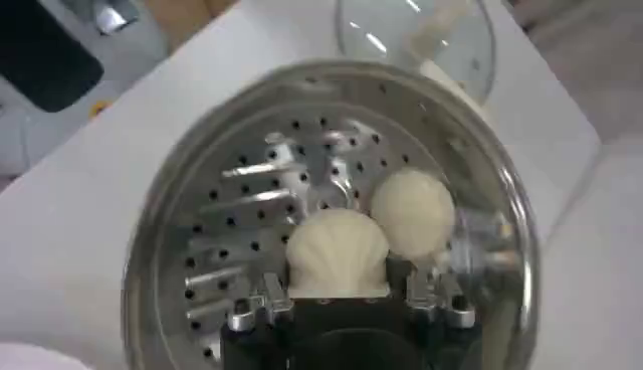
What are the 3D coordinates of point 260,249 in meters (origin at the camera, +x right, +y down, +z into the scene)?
(-0.051, 0.046, 0.261)

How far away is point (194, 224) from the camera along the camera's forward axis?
245 mm

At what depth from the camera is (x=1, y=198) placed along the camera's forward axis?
32.9 cm

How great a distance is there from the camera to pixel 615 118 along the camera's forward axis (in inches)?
26.15

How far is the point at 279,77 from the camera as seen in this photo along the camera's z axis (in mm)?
206

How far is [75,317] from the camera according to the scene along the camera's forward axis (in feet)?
1.11

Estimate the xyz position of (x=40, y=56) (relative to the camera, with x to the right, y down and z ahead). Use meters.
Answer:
(-0.651, -0.307, 0.752)

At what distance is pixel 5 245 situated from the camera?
1.074 feet

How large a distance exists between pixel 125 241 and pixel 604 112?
917 mm

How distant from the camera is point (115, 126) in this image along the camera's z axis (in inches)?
14.62

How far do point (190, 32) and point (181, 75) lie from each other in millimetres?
939

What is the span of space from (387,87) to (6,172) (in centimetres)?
97.7

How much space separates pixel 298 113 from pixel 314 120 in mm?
15

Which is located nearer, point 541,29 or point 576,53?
point 576,53

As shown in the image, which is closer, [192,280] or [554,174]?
[192,280]

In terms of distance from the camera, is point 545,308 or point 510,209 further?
point 545,308

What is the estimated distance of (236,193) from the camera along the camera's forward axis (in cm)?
25.9
